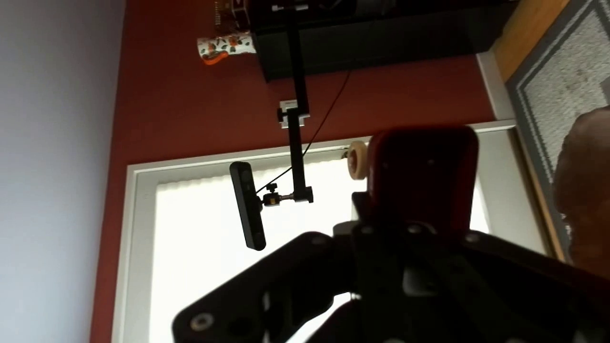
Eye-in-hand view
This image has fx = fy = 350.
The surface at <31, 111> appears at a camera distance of 1.47 m.
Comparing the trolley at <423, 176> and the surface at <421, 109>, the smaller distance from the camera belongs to the trolley at <423, 176>.
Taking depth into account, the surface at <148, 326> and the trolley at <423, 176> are 1.93 m apart.
